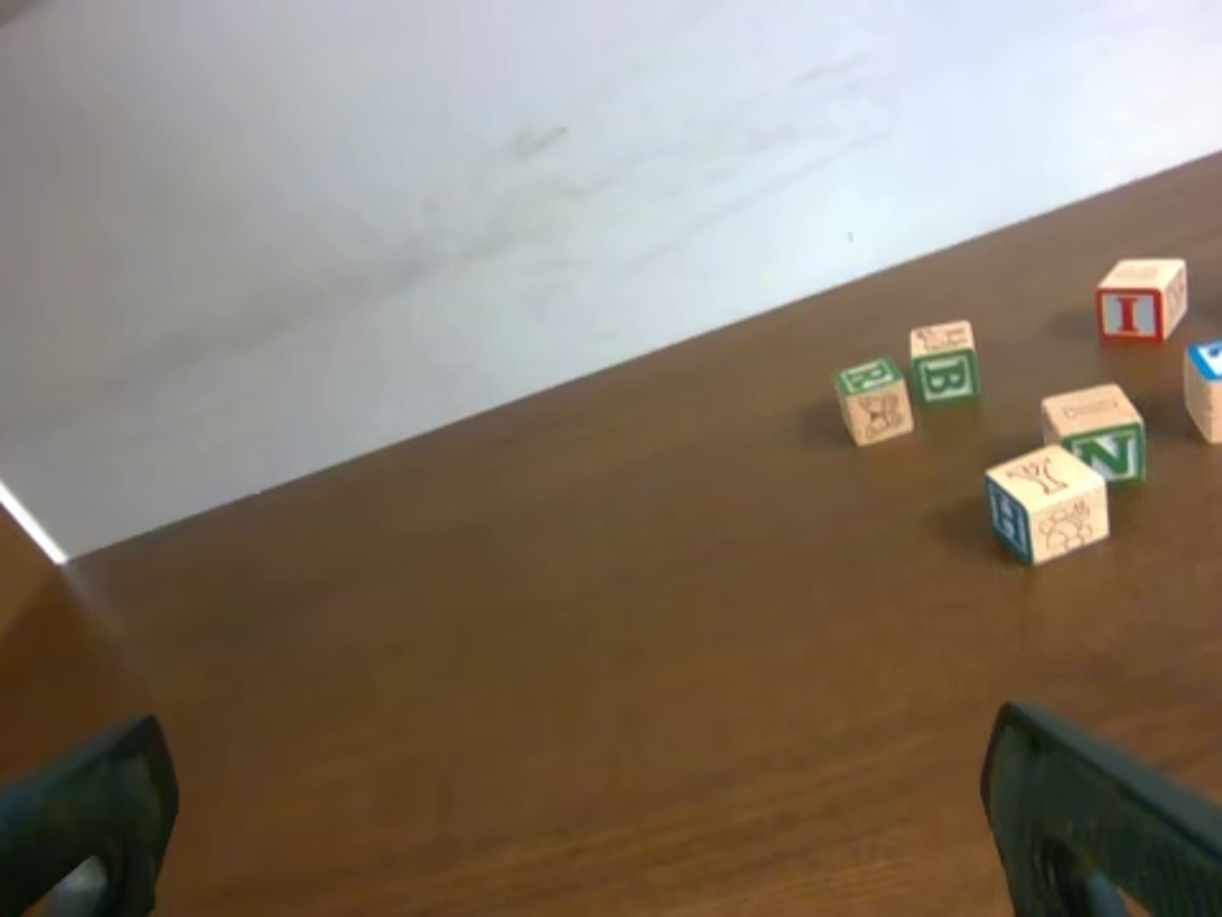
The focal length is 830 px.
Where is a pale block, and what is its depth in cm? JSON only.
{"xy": [1045, 487], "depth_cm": 31.0}
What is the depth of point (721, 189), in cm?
56.5
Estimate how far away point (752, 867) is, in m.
0.262
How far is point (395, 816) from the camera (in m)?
0.336
